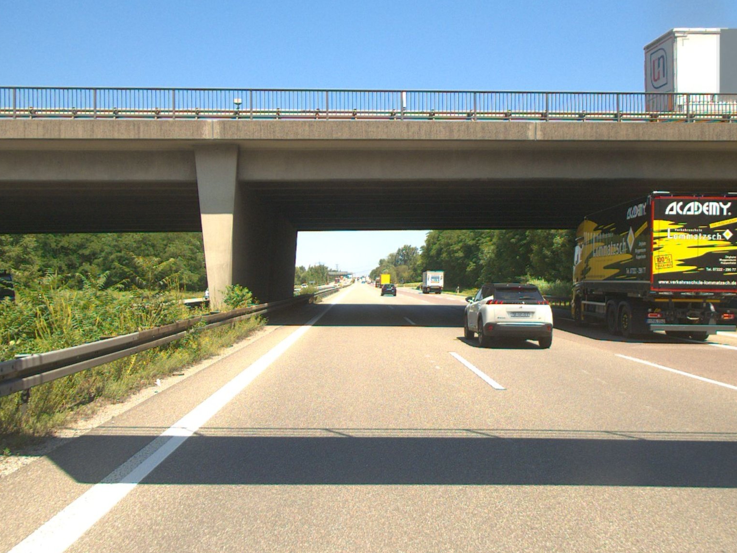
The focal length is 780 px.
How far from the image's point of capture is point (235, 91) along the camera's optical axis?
25295mm

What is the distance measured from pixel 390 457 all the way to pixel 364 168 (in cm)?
2067

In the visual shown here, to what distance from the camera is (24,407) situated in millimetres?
8031

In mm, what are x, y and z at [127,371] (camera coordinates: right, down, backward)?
(-3523, 1323, -11397)

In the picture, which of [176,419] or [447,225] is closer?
[176,419]

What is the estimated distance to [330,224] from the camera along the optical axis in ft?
152

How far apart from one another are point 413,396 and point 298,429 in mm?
2763

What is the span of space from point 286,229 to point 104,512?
39.1 m

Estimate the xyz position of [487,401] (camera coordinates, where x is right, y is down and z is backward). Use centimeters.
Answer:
(155, 155, -1012)

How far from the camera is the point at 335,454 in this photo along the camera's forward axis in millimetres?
6974

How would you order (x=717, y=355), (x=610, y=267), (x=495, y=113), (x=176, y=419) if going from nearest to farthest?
(x=176, y=419)
(x=717, y=355)
(x=610, y=267)
(x=495, y=113)

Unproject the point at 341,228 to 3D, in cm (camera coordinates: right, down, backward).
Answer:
(-181, -305, -5183)

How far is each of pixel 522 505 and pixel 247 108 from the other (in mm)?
21469

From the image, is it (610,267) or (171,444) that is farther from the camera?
(610,267)

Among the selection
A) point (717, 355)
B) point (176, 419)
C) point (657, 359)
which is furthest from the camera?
point (717, 355)

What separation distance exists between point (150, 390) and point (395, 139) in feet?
52.6

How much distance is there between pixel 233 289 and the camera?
82.5 ft

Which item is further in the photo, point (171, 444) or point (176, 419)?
point (176, 419)

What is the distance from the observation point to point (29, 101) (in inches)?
974

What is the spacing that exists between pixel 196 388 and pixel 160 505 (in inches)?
234

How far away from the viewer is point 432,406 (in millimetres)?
9676

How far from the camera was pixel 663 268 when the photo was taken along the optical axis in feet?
65.2

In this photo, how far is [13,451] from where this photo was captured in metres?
6.92
